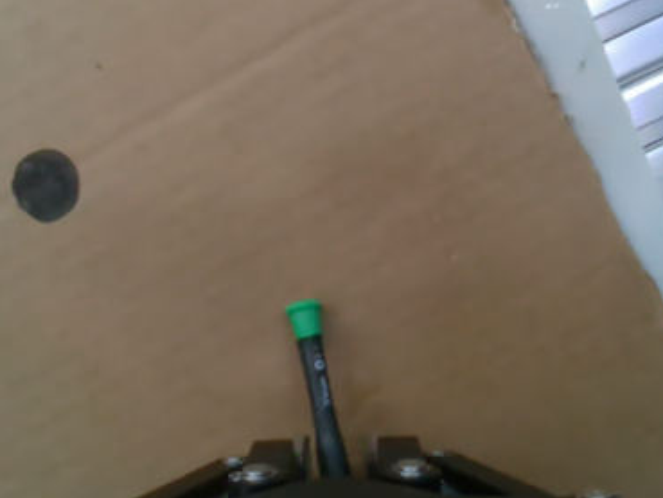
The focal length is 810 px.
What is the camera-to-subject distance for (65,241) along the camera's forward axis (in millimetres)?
262

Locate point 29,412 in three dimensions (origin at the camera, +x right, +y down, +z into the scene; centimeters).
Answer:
(-10.0, 5.4, 27.3)

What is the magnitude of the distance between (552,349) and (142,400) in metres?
0.14

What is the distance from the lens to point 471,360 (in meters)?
0.28

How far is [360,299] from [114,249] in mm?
81

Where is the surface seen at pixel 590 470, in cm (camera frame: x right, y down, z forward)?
(9.1, 7.7, 28.6)

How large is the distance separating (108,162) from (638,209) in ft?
0.58

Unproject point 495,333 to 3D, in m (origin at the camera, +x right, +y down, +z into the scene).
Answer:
(0.055, 0.029, 0.274)

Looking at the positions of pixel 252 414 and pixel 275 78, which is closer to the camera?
pixel 275 78

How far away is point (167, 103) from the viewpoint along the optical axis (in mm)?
254

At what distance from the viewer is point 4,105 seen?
25.3cm

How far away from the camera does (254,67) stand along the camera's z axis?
25.3cm

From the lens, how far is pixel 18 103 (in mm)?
253

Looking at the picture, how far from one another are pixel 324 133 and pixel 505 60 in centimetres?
6.3

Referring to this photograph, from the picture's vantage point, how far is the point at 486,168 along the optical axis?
263 millimetres

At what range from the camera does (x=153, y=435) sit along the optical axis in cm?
27.6

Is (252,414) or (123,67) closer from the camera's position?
(123,67)

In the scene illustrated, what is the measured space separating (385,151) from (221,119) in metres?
0.05

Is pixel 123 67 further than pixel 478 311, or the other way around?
pixel 478 311

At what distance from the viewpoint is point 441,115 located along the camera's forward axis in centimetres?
25.9

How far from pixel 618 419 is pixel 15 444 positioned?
8.08 inches
